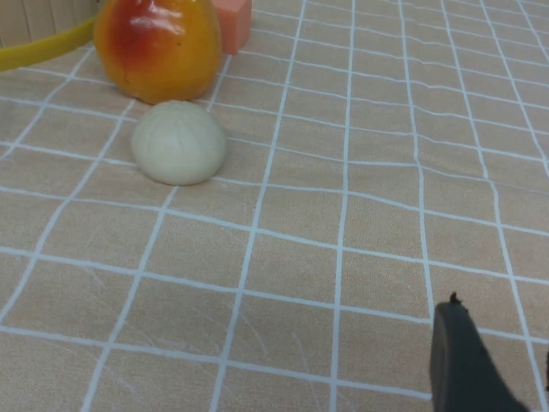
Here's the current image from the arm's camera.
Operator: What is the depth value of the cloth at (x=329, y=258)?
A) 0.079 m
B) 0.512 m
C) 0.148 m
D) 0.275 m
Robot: D
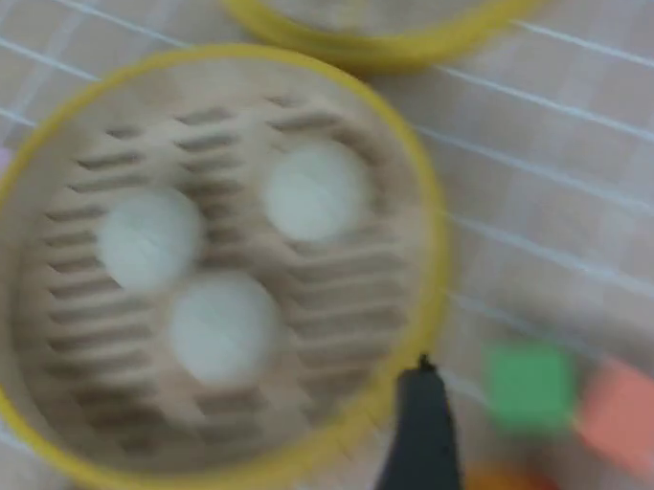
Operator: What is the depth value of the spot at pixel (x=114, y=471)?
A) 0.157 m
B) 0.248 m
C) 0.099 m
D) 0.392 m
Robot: D
